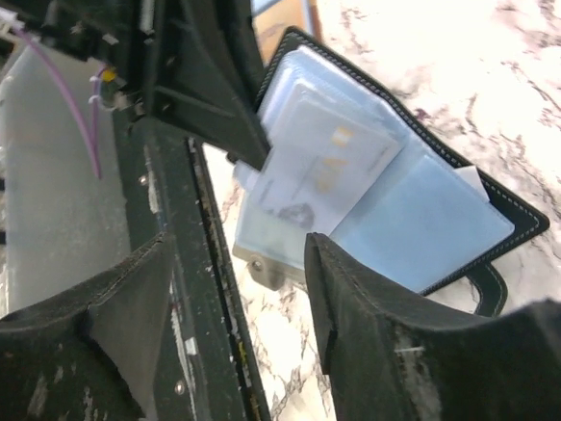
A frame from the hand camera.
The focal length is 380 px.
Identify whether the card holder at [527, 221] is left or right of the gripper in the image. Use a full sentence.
To center on the card holder at [527, 221], the arm must translate right.

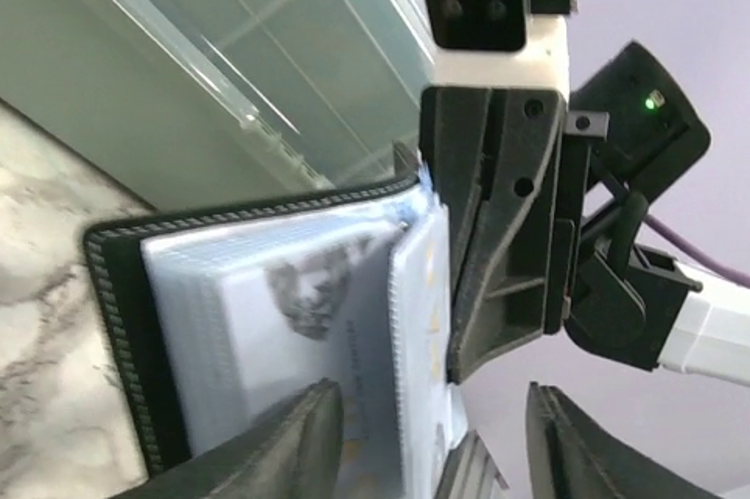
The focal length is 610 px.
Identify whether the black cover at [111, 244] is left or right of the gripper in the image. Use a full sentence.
To center on the black cover at [111, 244], the arm must translate left.

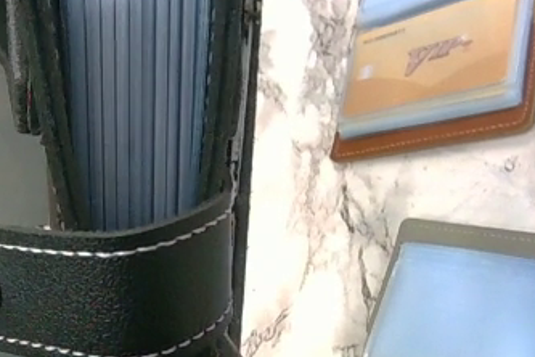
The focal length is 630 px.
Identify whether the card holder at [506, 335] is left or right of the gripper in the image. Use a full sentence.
To center on the card holder at [506, 335], the arm must translate right.

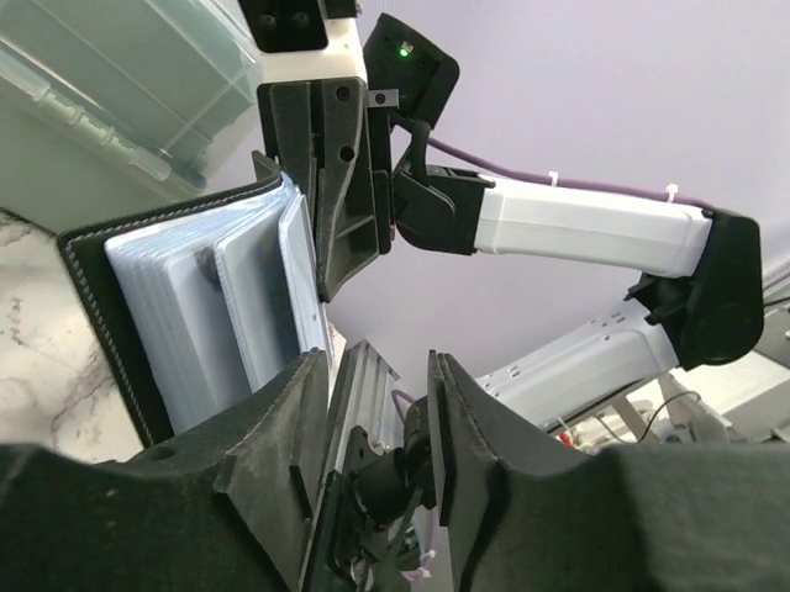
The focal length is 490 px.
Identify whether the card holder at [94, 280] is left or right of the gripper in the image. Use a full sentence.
To center on the card holder at [94, 280], the arm must translate left.

